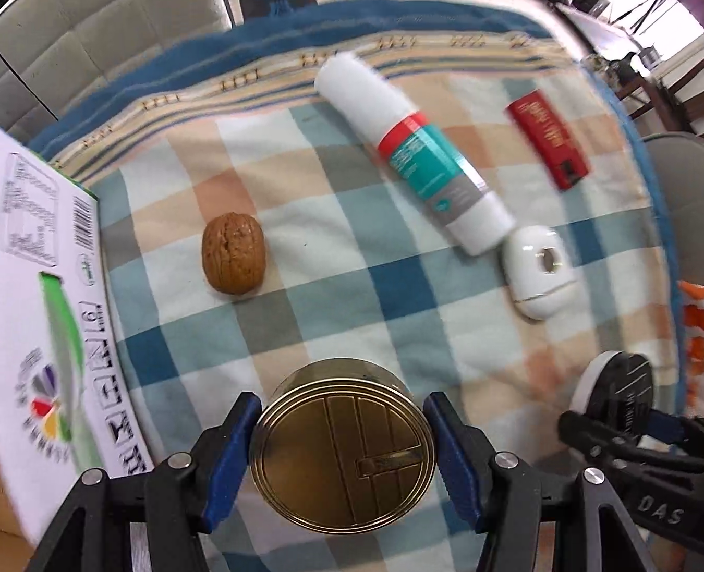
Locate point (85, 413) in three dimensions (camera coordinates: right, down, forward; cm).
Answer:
(-11.9, 5.4, 9.8)

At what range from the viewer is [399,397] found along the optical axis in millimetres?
93

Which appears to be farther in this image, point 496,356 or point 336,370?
point 496,356

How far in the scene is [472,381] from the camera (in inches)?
6.40

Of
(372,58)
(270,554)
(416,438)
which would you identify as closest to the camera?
(416,438)

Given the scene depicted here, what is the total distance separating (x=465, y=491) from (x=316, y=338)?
0.350 ft

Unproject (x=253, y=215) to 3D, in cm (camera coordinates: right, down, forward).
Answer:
(-5.1, -3.7, 16.0)

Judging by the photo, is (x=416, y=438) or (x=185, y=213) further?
(x=185, y=213)

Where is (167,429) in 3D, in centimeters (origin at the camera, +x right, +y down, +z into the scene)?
(-10.3, 7.9, 14.5)

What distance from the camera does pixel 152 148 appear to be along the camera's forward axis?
0.156m

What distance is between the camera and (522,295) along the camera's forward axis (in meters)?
0.164

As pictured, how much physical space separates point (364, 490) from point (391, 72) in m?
0.217

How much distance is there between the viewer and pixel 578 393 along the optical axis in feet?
0.445

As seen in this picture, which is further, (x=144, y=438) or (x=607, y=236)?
(x=607, y=236)

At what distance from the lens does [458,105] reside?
17.1 cm

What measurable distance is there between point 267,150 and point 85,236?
0.391 feet

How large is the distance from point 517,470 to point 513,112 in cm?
20.6

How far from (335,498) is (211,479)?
1.78 inches

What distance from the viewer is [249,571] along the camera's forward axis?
13.5cm

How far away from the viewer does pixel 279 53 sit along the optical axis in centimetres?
16.4

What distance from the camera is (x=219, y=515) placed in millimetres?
59

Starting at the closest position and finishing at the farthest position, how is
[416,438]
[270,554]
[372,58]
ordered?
[416,438] < [270,554] < [372,58]

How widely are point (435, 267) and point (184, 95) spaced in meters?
0.187
